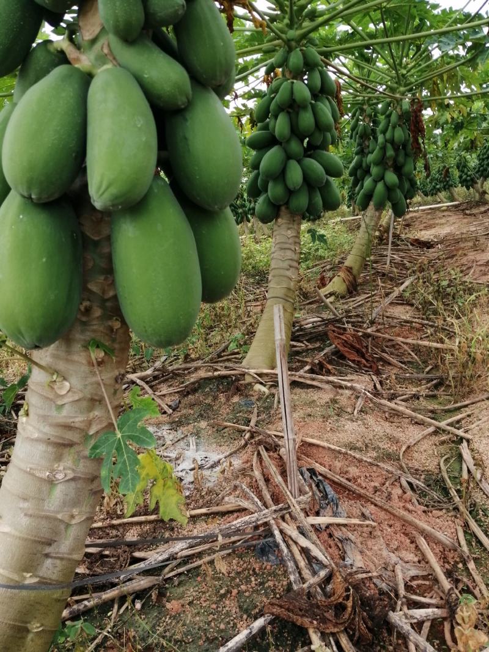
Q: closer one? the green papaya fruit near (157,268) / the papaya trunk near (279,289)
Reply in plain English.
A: Looking at the green papaya fruit near (157,268) and the papaya trunk near (279,289), the camera sits closer to the green papaya fruit.
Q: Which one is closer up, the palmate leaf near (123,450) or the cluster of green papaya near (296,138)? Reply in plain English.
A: Between the palmate leaf near (123,450) and the cluster of green papaya near (296,138), the lens is nearest to the palmate leaf.
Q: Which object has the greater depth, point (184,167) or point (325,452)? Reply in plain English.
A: Of the pair point (184,167) and point (325,452), the one farther out is point (325,452).
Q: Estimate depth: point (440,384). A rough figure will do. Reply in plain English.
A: The scene depth at point (440,384) is 2.5 meters.
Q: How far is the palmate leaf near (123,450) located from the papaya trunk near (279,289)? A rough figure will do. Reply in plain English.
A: distance from the palmate leaf near (123,450) to the papaya trunk near (279,289) is roughly 1.6 meters
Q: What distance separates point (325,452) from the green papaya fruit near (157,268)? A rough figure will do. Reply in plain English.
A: The distance of point (325,452) from the green papaya fruit near (157,268) is about 1.0 meters.
